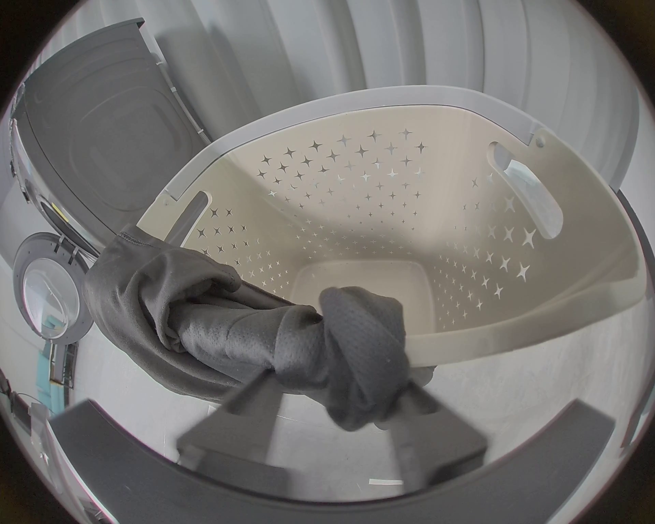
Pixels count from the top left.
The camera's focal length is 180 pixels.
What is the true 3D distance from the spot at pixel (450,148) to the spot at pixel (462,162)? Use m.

Around 0.023 m.

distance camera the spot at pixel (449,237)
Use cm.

Looks like 25.4 cm.

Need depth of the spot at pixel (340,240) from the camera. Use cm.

Approximately 39.3 cm.

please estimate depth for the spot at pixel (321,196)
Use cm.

Looks like 29.5 cm.

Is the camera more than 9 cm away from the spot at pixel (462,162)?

yes

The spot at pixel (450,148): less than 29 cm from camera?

yes

